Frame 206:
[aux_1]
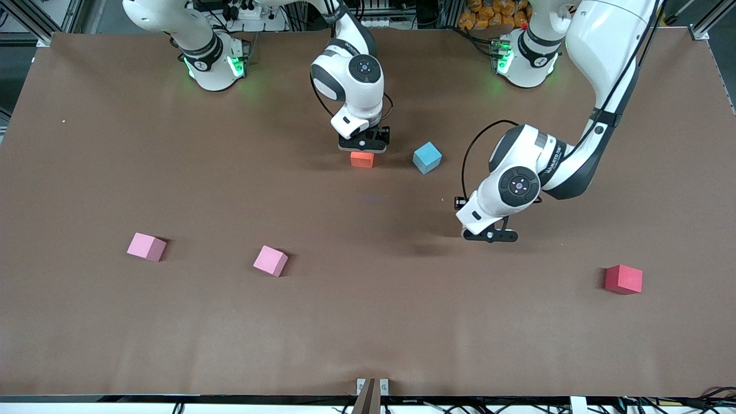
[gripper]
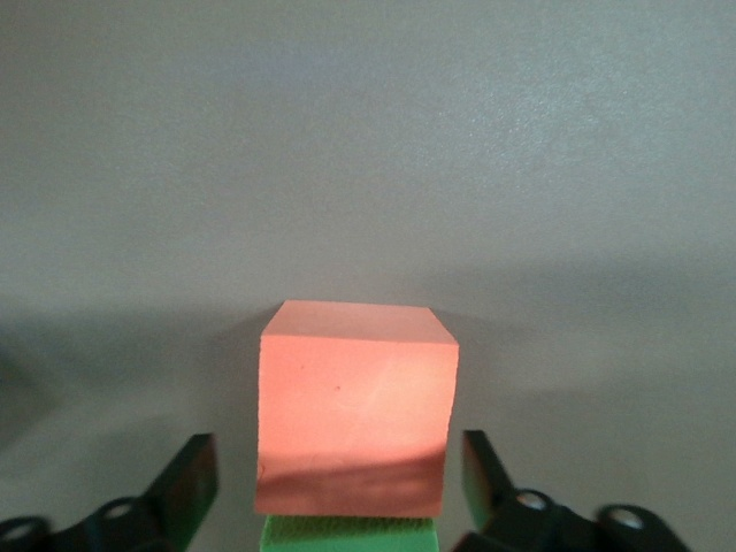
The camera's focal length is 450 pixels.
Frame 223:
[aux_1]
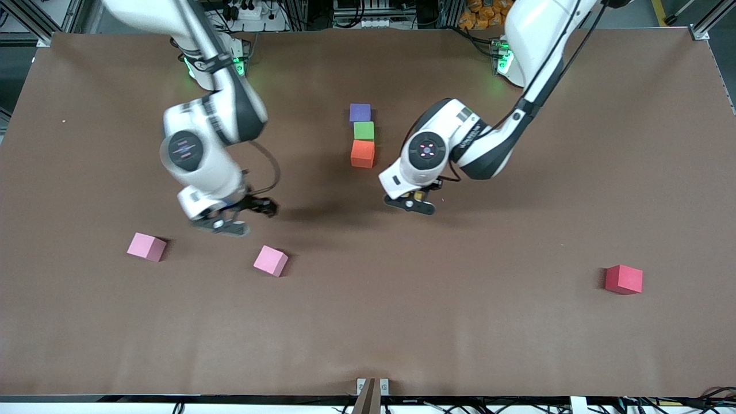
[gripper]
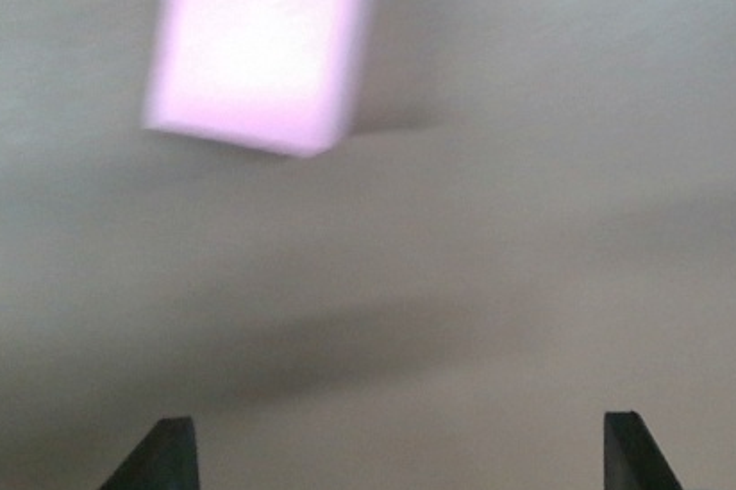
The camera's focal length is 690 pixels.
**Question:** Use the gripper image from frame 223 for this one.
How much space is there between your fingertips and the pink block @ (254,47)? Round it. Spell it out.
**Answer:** fourteen centimetres

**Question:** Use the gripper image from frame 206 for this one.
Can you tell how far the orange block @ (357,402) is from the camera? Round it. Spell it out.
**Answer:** fourteen centimetres

